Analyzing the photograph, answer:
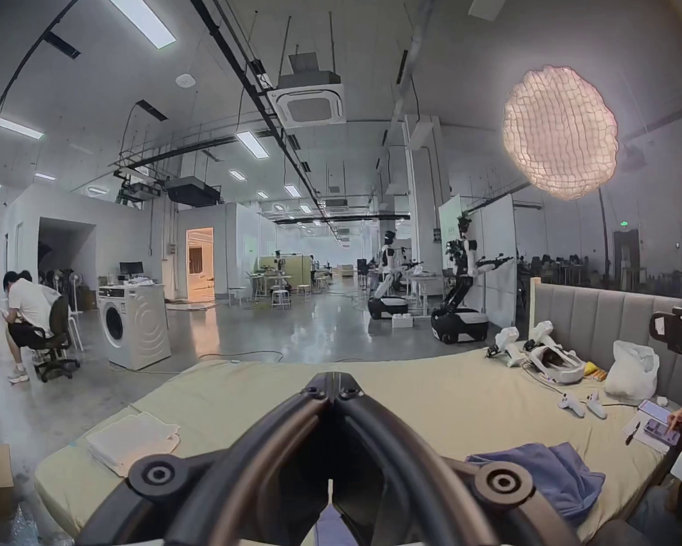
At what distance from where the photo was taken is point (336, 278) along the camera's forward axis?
7536mm

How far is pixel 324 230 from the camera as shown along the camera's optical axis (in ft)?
25.660

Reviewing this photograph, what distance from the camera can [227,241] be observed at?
6906 mm

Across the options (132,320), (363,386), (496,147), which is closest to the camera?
(363,386)

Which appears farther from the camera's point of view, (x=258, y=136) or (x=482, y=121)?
(x=482, y=121)

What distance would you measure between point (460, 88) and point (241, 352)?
271.03 inches

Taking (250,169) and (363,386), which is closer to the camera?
(363,386)

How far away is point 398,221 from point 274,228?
3.968 metres

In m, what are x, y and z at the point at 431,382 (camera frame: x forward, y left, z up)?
(0.961, -0.384, -0.464)

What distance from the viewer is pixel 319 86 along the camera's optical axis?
263.8 centimetres

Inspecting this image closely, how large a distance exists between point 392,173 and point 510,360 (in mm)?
7191

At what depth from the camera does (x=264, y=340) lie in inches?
130.39

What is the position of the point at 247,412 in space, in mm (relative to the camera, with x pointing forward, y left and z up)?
(756, 326, -492)

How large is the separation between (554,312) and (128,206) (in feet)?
29.133

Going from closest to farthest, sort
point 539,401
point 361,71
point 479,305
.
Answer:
point 539,401 < point 479,305 < point 361,71

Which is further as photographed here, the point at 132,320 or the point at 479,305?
the point at 479,305

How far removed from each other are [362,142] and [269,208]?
368.7 centimetres

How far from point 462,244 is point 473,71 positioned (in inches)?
171.83

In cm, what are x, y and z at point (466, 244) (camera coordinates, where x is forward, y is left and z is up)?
(268.1, -147.0, 33.0)

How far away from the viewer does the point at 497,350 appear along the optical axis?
43.70 inches

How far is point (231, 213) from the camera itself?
6.902 meters

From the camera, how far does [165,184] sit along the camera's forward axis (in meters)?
5.560

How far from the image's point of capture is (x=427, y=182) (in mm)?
6103
